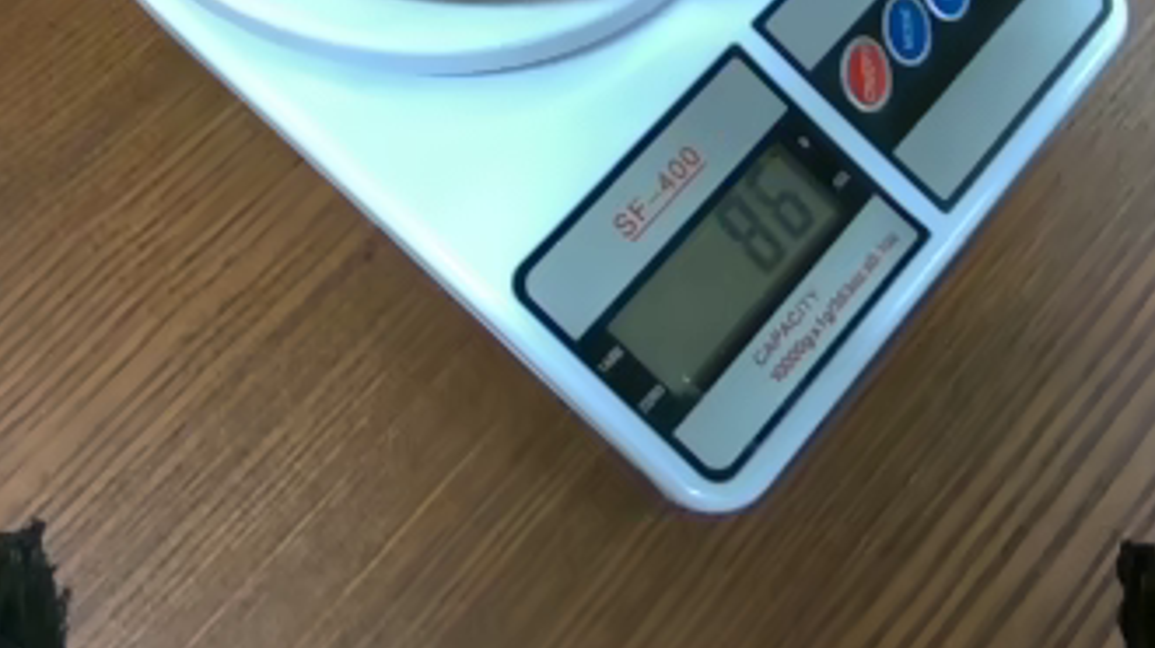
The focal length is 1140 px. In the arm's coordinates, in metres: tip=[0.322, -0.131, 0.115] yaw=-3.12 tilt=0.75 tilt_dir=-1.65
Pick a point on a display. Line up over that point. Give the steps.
Display: at (750, 253)
Spot straight below the gripper: (545, 572)
Offset right in the image ≈ 0.038 m
Offset up in the image ≈ 0.060 m
Image right, in the arm's axes = (cos(yaw), sin(yaw)) = (cos(-3.12), sin(-3.12)) = (-1.000, -0.022)
Image up, in the arm's axes = (-sin(yaw), cos(yaw)) = (0.022, -1.000)
Move = offset right · image right + offset up · image up = 0.038 · (-1.000, -0.022) + 0.060 · (0.022, -1.000) = (-0.037, -0.061) m
Target = tip + move = (0.322, -0.131) + (-0.037, -0.061) = (0.285, -0.192) m
Length of the move = √((-0.037)² + (-0.061)²) = 0.071 m
Lined up before moving (within 0.02 m)? 0.071 ≥ 0.02, so no
